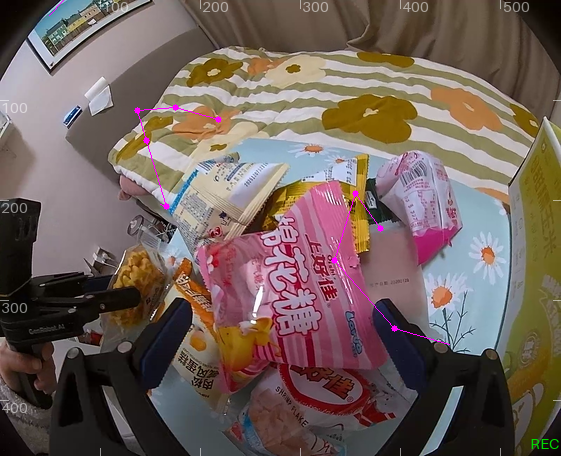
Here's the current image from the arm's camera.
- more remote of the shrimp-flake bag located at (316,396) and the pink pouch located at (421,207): the pink pouch
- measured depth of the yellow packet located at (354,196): 6 inches
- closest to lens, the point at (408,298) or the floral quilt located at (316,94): the point at (408,298)
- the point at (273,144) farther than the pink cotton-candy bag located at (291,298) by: 7 inches
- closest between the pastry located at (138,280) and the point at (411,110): the pastry located at (138,280)
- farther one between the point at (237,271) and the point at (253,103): the point at (253,103)
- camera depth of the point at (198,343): 6 inches
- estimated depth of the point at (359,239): 5 inches
